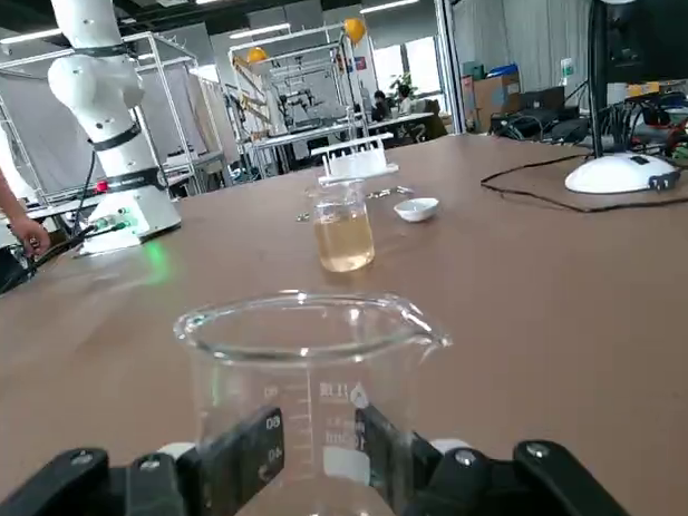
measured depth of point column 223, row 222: 1011 millimeters
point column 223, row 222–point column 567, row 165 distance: 736 millimeters
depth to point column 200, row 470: 104 millimeters
